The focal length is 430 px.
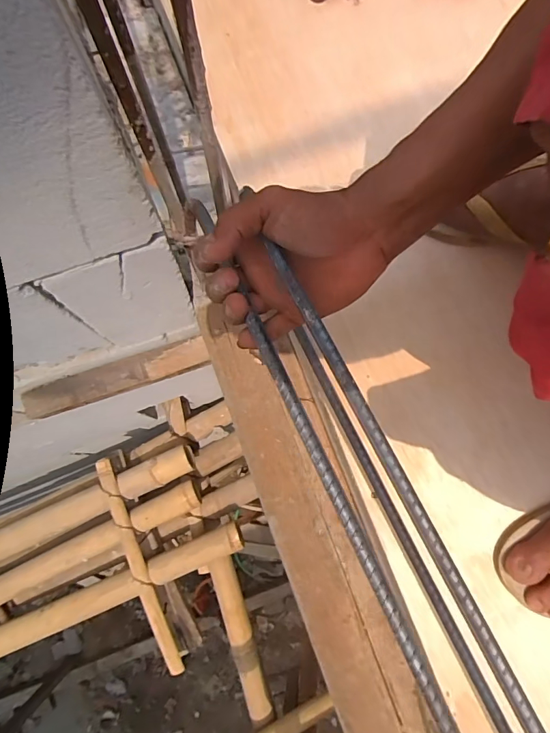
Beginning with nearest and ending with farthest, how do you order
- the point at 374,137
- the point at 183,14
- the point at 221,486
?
the point at 183,14, the point at 374,137, the point at 221,486

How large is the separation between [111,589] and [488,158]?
949mm

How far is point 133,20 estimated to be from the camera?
55.5cm

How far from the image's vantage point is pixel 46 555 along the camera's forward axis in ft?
2.861

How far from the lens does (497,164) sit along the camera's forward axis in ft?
0.844

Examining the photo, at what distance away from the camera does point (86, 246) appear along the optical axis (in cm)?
31.2

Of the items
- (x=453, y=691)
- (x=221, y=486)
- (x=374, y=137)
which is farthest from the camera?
(x=221, y=486)

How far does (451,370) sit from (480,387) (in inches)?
1.30

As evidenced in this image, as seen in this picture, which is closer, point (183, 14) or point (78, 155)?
point (183, 14)

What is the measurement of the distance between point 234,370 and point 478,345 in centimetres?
25.8

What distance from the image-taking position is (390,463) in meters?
0.244

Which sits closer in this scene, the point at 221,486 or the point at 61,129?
the point at 61,129

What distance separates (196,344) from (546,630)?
0.461m

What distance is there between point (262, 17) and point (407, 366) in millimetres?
456

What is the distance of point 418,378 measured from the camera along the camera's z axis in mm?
426

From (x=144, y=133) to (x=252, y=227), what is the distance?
0.291 feet

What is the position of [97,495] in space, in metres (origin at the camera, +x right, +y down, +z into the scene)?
(-0.364, 0.265, 0.874)

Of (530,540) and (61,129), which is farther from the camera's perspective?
(530,540)

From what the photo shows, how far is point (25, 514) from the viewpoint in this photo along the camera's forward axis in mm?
905

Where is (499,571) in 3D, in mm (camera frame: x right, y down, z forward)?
(202, 185, 384)

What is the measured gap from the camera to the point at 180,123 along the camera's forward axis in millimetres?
541

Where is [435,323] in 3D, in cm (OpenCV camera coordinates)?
(16.3, -4.4, 43.5)

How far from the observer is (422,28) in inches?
20.39
